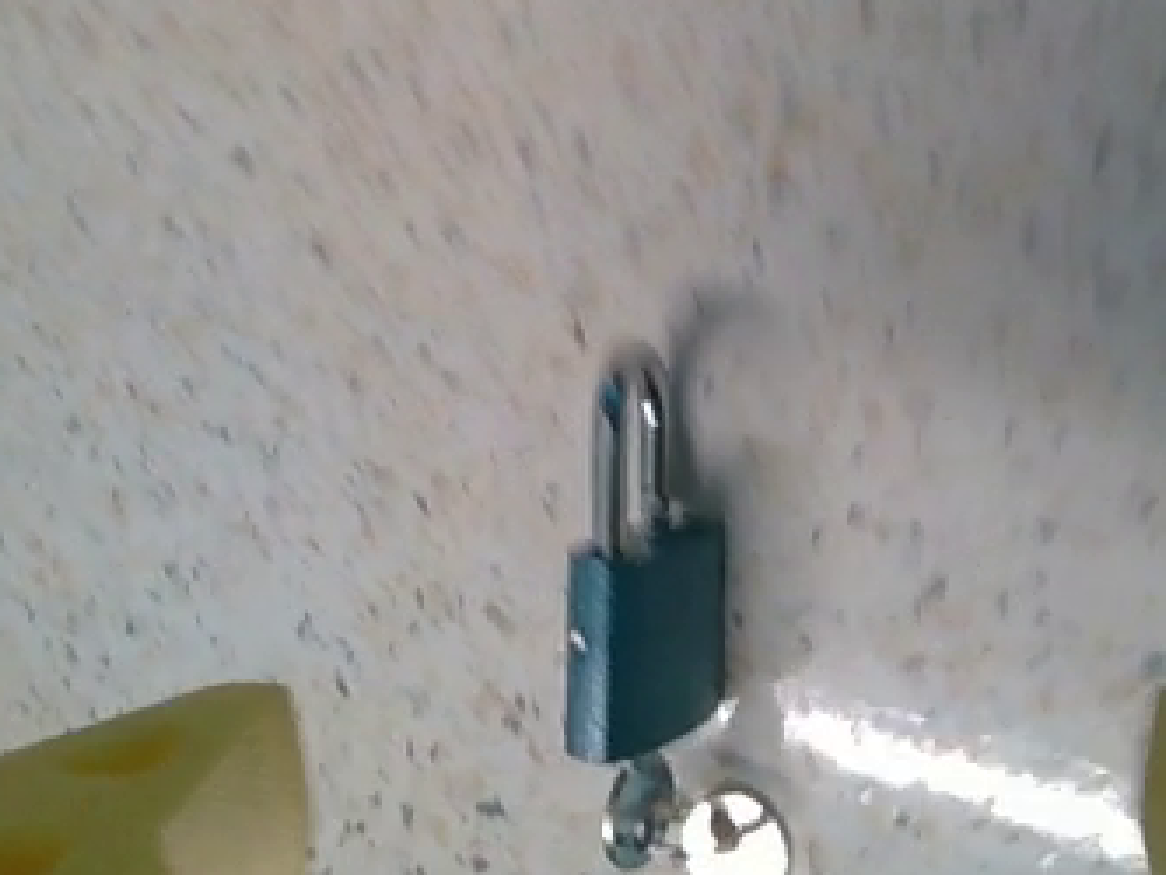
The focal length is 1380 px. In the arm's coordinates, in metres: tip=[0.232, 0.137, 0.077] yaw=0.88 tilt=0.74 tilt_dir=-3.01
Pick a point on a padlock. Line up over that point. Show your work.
Padlock: at (646, 582)
Going straight down, the gripper lands at: (1069, 564)
Gap right in the picture ≈ -0.045 m
Gap up in the picture ≈ -0.004 m
Picture right, in the arm's axes = (cos(yaw), sin(yaw)) = (cos(0.88), sin(0.88)) = (0.637, 0.771)
Picture up, in the arm's axes = (-sin(yaw), cos(yaw)) = (-0.771, 0.637)
Move = gap right · picture right + gap up · picture up = -0.045 · (0.637, 0.771) + (-0.004) · (-0.771, 0.637) = (-0.026, -0.037) m
Target = tip + move = (0.232, 0.137) + (-0.026, -0.037) = (0.206, 0.100) m
Distance to move = √((-0.026)² + (-0.037)²) = 0.045 m
Already lined up (within 0.02 m)? 0.045 ≥ 0.02, so no
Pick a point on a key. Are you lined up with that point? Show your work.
Key: at (733, 834)
Going straight down, the gripper lands at: (1069, 564)
Gap right in the picture ≈ -0.045 m
Gap up in the picture ≈ -0.040 m
Picture right, in the arm's axes = (cos(yaw), sin(yaw)) = (cos(0.88), sin(0.88)) = (0.637, 0.771)
Picture up, in the arm's axes = (-sin(yaw), cos(yaw)) = (-0.771, 0.637)
Move = gap right · picture right + gap up · picture up = -0.045 · (0.637, 0.771) + (-0.040) · (-0.771, 0.637) = (0.002, -0.060) m
Target = tip + move = (0.232, 0.137) + (0.002, -0.060) = (0.234, 0.077) m
Distance to move = √(0.002² + (-0.060)²) = 0.060 m
Lined up (within 0.02 m)? 0.060 ≥ 0.02, so no
